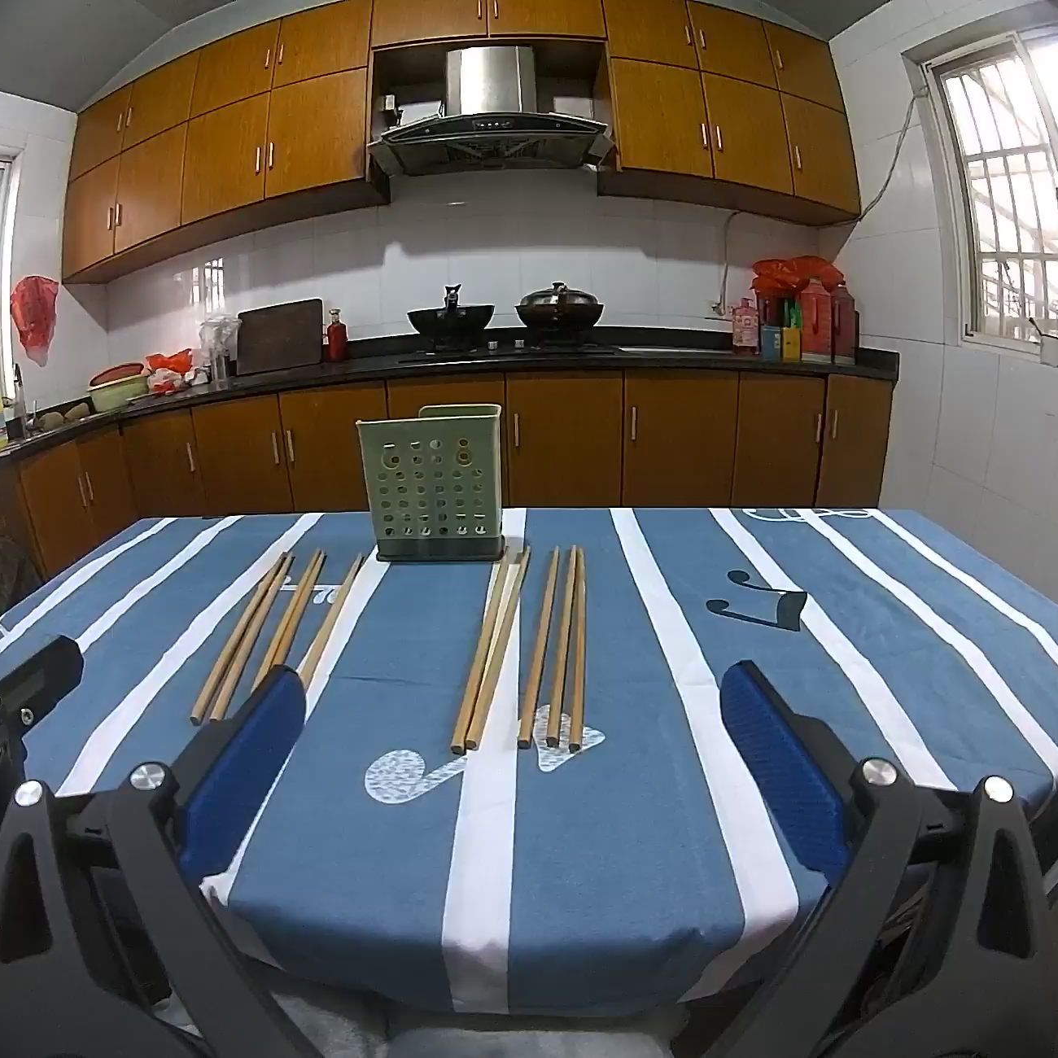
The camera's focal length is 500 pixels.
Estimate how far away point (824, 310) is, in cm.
162.0
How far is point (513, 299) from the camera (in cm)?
196.8
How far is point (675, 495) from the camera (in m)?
1.707
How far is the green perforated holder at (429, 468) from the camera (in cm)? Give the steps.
True span ≈ 13.2 cm
Opposite edges: (366, 484), (501, 482)
Apparent span = √((501 − 366)² + (484 − 482)²) = 135 px
Depth = focal length × true span / apparent span = 500 × 13.2 / 135 = 48.9 cm
